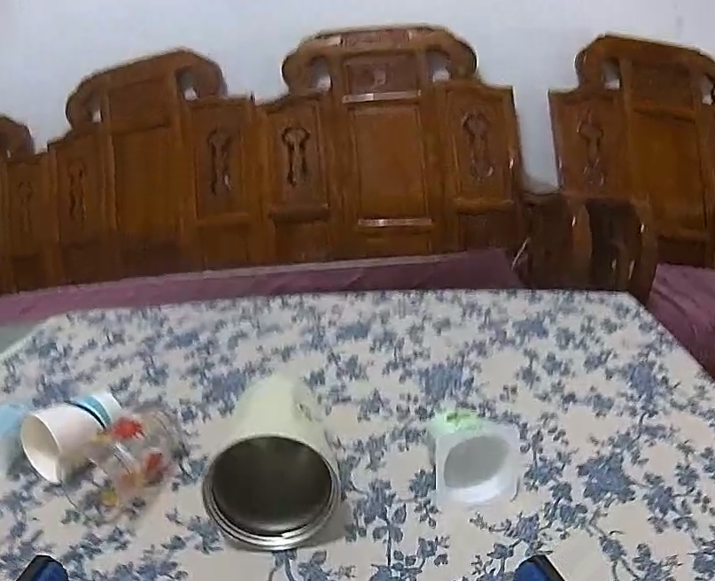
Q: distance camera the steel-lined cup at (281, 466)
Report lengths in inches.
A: 14.7 inches.
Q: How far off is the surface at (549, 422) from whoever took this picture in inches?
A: 18.8 inches.
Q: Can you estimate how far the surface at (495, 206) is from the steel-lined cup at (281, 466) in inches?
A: 46.9 inches.
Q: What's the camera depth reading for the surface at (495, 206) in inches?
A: 56.1 inches.
